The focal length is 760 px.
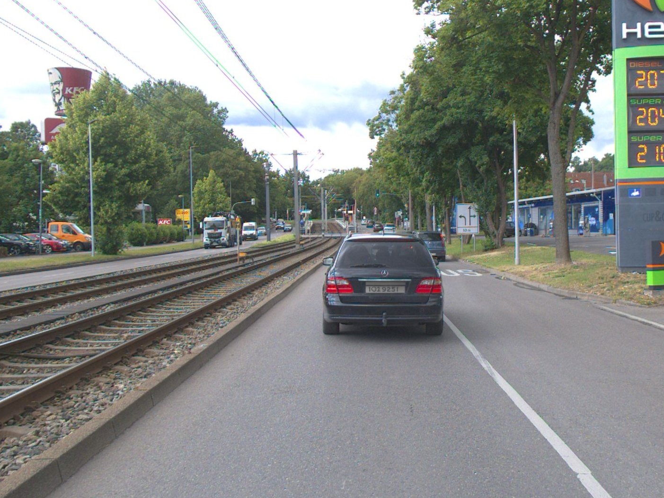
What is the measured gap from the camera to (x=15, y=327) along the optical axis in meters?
12.3

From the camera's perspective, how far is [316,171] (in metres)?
61.3

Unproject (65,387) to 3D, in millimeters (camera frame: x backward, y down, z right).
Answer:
(-7221, 1208, -2437)

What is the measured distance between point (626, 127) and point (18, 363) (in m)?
15.2

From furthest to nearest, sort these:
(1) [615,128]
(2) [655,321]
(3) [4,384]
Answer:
(1) [615,128] → (2) [655,321] → (3) [4,384]

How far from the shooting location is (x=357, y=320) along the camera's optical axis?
1028 centimetres

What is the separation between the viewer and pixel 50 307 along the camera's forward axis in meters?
15.8

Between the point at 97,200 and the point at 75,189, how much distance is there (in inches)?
65.6

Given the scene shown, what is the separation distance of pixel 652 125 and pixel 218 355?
536 inches

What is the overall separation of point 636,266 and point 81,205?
1652 inches

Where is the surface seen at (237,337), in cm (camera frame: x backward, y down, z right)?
(-1094, 120, -133)

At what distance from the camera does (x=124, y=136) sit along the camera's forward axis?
5207cm

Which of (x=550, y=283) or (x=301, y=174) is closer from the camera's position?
(x=550, y=283)

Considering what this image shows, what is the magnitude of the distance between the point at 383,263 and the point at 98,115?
45590mm

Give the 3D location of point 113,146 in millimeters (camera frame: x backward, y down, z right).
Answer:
(-52297, -6538, -14600)

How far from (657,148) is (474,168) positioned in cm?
2368

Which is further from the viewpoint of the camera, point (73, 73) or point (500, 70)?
point (73, 73)

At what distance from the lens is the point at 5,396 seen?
24.7 feet

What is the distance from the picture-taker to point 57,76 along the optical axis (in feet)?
212

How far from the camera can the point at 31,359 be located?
945cm

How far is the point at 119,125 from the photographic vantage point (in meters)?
52.0

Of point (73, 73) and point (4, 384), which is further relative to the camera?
point (73, 73)

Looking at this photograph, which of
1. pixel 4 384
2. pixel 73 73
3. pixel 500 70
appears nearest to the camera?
pixel 4 384
